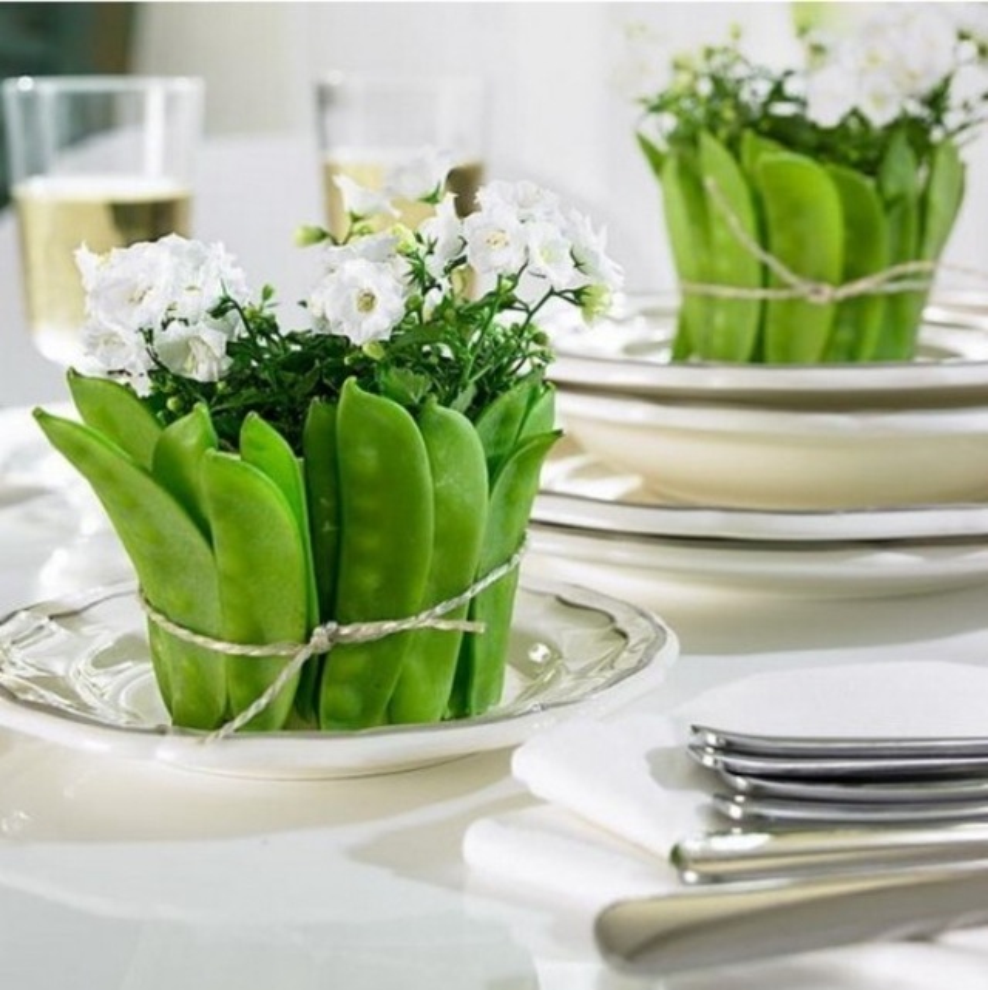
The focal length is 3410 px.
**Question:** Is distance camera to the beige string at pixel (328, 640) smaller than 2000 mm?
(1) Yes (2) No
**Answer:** 1

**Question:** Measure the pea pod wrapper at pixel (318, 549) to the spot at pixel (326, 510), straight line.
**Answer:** 10 mm.

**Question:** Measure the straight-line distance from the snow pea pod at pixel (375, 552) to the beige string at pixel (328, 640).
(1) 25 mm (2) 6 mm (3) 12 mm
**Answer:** 1

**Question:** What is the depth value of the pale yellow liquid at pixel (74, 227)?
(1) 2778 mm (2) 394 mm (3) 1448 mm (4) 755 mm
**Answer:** 3

